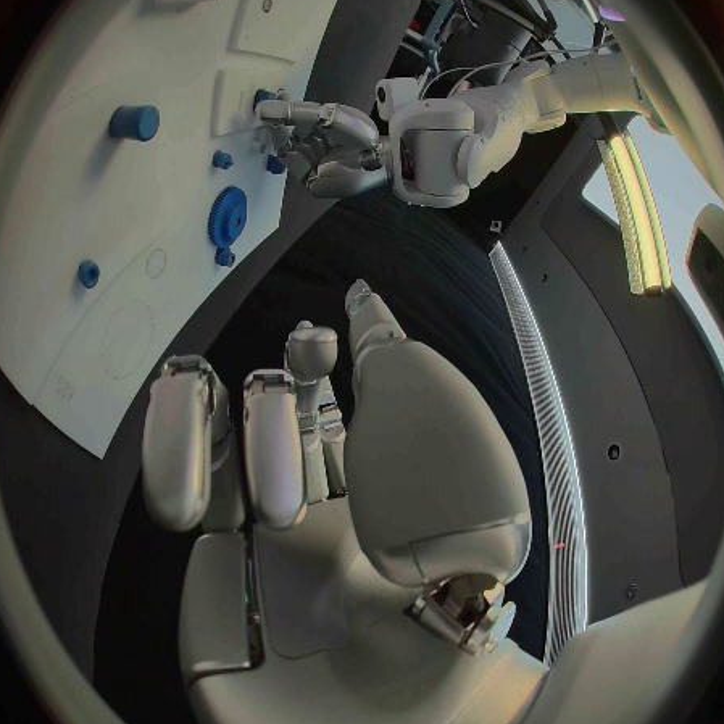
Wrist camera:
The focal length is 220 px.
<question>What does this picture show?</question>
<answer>A fisheye view past a pale robotic hand, with another robot hand reaching toward blue parts on a white surface.</answer>
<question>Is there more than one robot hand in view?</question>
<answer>Yes, there are two.</answer>
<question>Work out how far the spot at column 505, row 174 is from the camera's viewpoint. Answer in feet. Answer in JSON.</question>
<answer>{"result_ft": 6.7}</answer>
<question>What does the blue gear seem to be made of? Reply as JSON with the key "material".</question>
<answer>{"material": "plastic"}</answer>
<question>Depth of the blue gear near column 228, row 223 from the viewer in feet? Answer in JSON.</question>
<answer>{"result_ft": 0.7}</answer>
